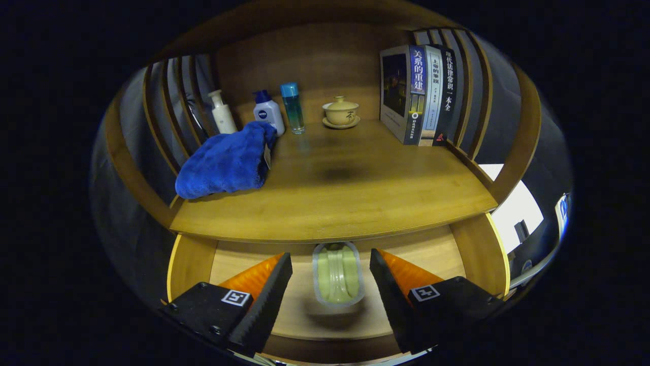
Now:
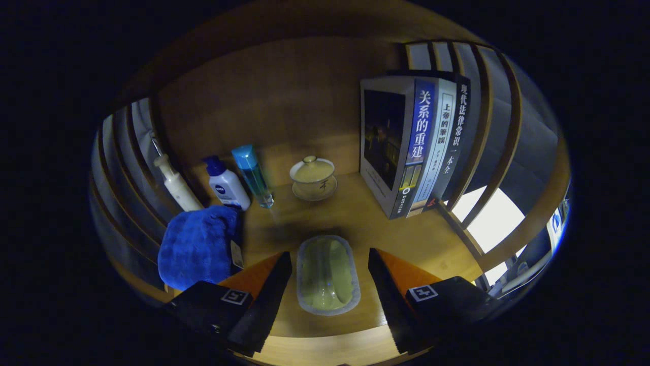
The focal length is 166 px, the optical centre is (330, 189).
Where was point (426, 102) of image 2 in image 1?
[419, 57]
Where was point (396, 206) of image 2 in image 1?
[408, 130]
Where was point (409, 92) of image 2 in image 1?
[407, 51]
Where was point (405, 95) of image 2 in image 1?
[405, 53]
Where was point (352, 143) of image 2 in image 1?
[374, 94]
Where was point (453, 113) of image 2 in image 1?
[441, 66]
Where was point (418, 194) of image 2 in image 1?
[425, 122]
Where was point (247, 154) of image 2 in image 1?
[291, 86]
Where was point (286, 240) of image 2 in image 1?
[312, 154]
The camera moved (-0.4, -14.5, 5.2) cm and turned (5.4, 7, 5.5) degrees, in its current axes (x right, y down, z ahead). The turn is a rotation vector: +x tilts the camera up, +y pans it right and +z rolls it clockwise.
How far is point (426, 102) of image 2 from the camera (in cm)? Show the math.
Match in image 1: (419, 57)
Lens distortion: too large to triangulate
Depth ≈ 14.0 cm
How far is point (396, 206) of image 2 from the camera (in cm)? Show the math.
Match in image 1: (408, 130)
Lens distortion: too large to triangulate
Depth ≈ 25.5 cm
